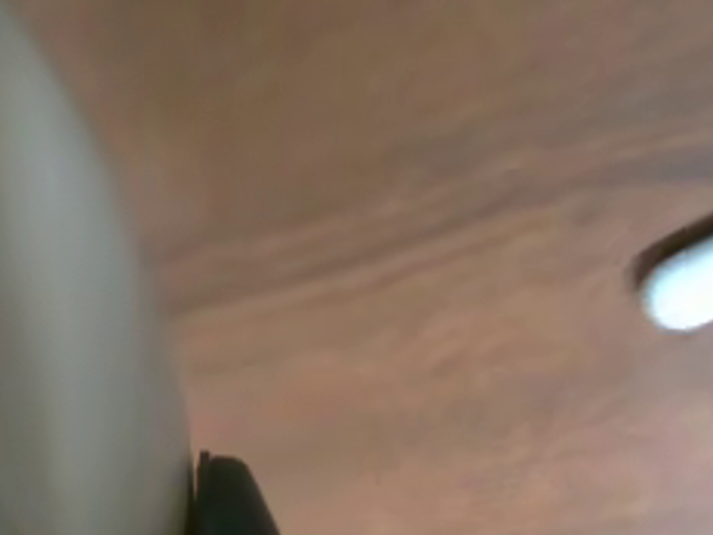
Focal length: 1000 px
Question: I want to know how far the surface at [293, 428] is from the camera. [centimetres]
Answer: 37.0 centimetres

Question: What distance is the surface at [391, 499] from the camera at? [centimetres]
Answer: 37.0 centimetres

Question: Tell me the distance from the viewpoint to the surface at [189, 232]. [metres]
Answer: 0.360 metres

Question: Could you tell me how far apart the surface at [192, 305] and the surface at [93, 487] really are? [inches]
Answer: 11.7 inches

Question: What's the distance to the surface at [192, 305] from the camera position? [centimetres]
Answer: 36.5 centimetres

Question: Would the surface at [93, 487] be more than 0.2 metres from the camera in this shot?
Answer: No

